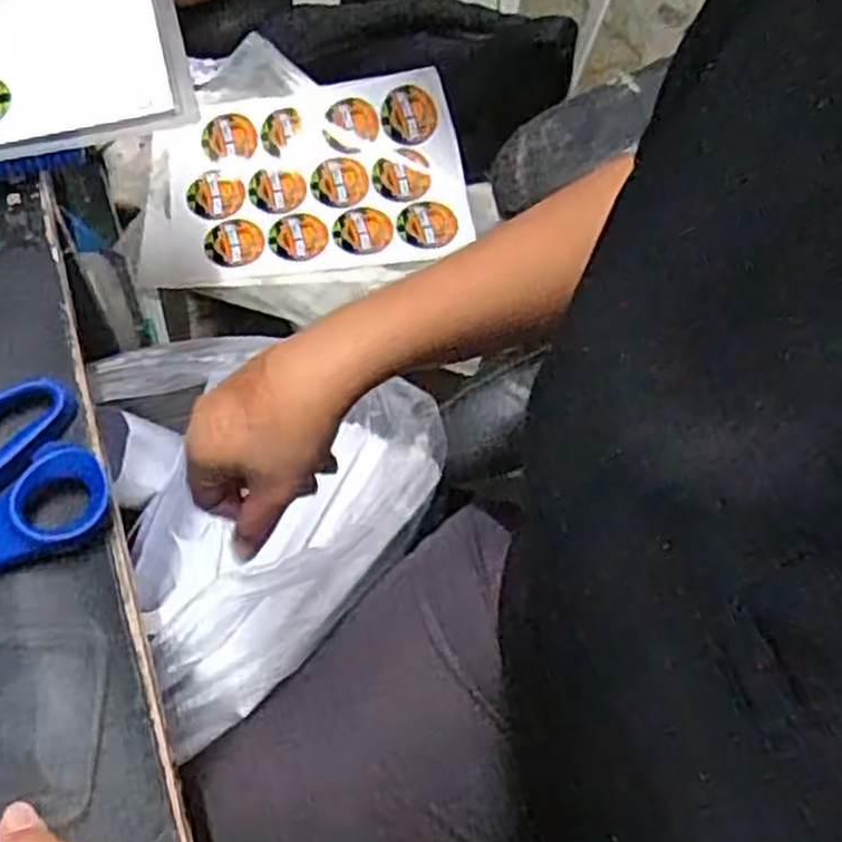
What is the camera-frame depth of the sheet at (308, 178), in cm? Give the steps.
Edges: (144, 210), (463, 161)
True span across the line of sight ~ 31.9 cm
Span in the image = sqrt((463 - 144)**2 + (210 - 161)**2) = 323 px
Focal length ~ 860 px
Distance = focal length * true span / span in the image = 860 * 31.9 / 323 = 84.9 cm
